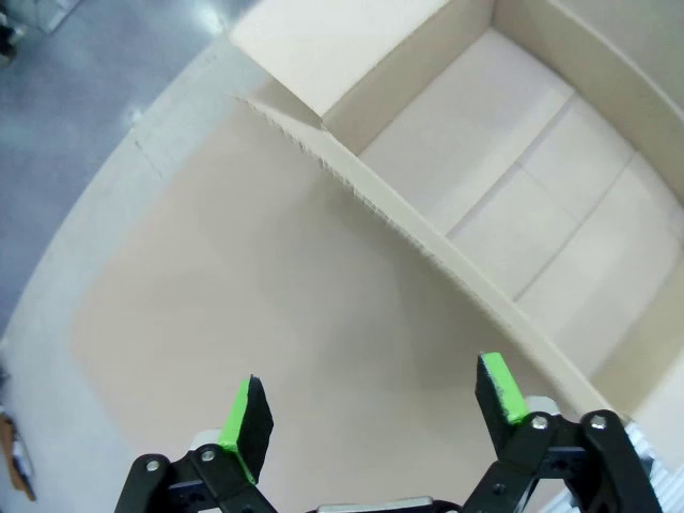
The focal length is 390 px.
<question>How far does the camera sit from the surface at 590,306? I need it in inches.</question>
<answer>13.3 in</answer>
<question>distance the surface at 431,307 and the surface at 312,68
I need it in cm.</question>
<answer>24.6 cm</answer>
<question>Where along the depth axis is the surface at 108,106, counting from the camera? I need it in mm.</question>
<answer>1573 mm</answer>
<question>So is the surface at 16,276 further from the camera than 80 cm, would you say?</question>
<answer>yes</answer>
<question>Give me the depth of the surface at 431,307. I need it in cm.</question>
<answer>37.4 cm</answer>
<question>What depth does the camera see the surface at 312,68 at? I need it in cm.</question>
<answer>28.6 cm</answer>
